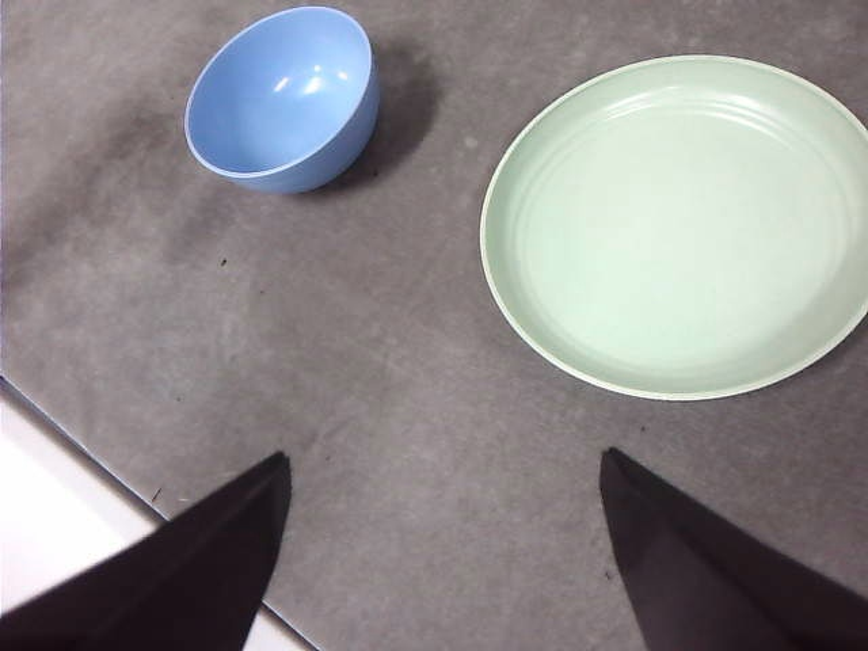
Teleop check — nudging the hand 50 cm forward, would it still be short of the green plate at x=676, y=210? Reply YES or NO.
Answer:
NO.
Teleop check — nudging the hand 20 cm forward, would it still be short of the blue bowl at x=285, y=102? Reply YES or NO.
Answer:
YES.
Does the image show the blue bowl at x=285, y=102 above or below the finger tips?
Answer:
Above.
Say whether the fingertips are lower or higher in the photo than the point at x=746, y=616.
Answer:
Higher.
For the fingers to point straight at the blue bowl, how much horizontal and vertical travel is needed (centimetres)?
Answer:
Left: 11.6 cm, then up: 6.1 cm.
